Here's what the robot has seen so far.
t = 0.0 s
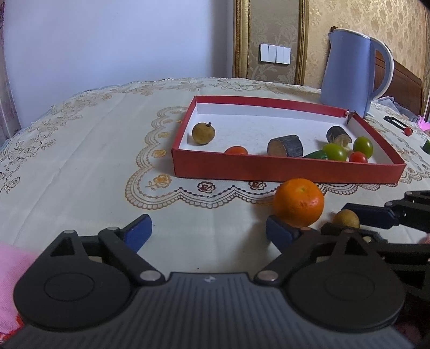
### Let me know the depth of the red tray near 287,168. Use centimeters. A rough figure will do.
19 centimeters.

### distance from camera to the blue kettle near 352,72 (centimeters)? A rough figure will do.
35 centimeters.

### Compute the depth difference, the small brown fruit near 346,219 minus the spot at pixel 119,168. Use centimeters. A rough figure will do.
-8 centimeters.

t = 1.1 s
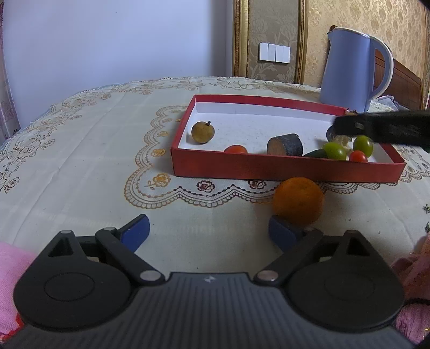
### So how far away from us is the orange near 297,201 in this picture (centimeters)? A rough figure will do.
14 centimeters.

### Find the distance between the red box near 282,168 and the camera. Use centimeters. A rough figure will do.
19 centimeters.

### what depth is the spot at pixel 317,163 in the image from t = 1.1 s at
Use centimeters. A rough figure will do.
18 centimeters.

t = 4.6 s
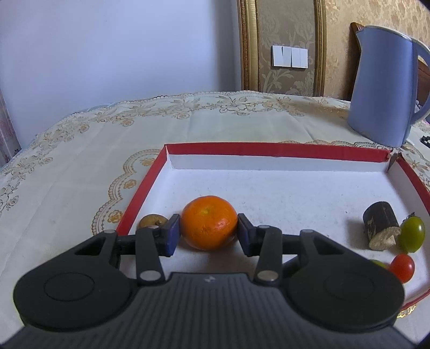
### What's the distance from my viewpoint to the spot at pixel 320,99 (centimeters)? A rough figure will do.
47 centimeters.

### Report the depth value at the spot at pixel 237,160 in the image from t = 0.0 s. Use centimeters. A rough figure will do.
18 centimeters.

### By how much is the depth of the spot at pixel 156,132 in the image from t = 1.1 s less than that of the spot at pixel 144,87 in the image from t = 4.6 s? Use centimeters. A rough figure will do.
46 centimeters.

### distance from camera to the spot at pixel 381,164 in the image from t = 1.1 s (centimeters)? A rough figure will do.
17 centimeters.

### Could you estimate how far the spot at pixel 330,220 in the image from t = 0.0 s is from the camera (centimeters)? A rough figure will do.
16 centimeters.

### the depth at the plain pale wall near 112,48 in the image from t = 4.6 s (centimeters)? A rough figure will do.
63 centimeters.

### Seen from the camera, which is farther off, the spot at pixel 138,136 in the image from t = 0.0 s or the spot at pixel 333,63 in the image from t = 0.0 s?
The spot at pixel 333,63 in the image from t = 0.0 s.

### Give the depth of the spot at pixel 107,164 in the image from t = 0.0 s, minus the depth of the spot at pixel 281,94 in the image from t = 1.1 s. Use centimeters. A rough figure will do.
-25 centimeters.

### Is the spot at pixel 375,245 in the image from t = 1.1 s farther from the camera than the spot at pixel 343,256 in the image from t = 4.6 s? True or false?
True.

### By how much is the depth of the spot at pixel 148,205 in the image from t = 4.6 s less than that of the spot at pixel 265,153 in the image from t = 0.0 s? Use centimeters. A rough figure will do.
6 centimeters.

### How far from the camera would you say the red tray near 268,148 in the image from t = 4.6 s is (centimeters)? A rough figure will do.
21 centimeters.

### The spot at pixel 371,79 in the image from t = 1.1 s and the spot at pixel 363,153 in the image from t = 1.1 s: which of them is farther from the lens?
The spot at pixel 371,79 in the image from t = 1.1 s.

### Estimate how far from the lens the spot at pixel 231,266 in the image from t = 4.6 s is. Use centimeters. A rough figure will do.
14 centimeters.

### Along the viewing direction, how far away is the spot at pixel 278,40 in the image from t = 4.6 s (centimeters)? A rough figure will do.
63 centimeters.

